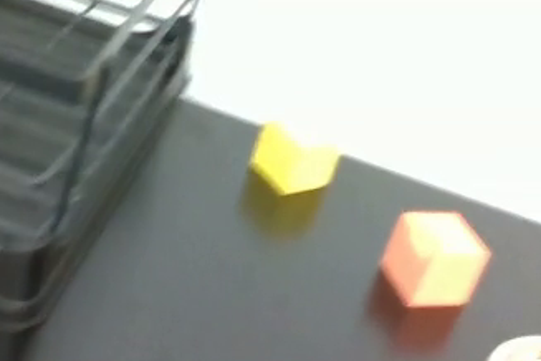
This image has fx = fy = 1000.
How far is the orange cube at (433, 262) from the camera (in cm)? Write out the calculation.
Actual span ≈ 6.3 cm
Edges: (412, 311), (455, 212)
Span in the image = √((455 - 412)² + (311 - 212)²) = 108 px
Depth = focal length × actual span / span in the image = 1000 × 6.3 / 108 = 58.3 cm
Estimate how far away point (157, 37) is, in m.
0.601
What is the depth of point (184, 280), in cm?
53.0
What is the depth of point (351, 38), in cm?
69.8
